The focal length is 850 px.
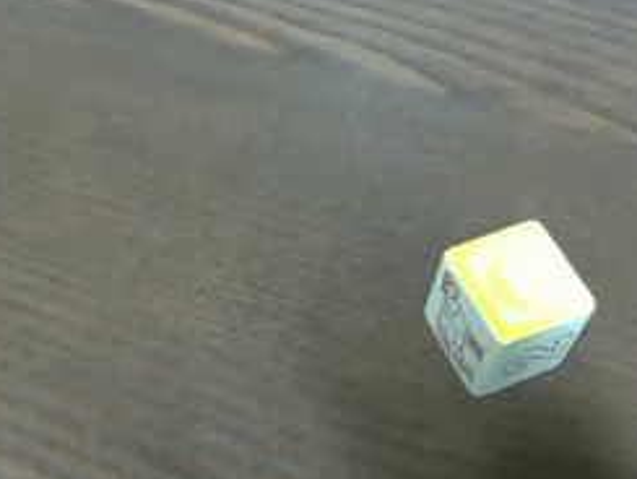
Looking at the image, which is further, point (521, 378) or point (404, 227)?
point (404, 227)

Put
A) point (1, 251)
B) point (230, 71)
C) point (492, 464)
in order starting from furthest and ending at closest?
point (230, 71) → point (1, 251) → point (492, 464)

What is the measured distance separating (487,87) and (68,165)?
145mm

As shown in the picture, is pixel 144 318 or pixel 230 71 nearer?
pixel 144 318

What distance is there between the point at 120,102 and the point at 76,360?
9.5 centimetres

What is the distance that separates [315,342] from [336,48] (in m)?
0.121

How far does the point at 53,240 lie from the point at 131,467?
0.241 feet

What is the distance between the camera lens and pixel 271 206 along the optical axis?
257 millimetres

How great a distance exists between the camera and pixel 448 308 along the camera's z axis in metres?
0.221

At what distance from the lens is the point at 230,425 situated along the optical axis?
215 mm

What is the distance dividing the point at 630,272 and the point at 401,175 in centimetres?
7.5

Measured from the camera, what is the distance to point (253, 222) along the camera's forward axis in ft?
0.831

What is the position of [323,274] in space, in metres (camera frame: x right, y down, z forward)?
(0.001, 0.010, 0.245)

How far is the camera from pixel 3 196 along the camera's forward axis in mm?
251

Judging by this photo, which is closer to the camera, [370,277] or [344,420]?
[344,420]

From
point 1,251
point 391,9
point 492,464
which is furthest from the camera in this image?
point 391,9

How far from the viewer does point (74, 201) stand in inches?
9.93

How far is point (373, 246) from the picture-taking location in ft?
0.827

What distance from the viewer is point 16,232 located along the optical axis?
244 millimetres

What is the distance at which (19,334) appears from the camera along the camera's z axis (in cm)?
22.4

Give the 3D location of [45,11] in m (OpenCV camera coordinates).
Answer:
(-0.098, -0.082, 0.302)

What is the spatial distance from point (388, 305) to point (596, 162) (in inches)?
3.71

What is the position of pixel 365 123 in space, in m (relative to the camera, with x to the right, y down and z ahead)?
(0.016, -0.038, 0.282)
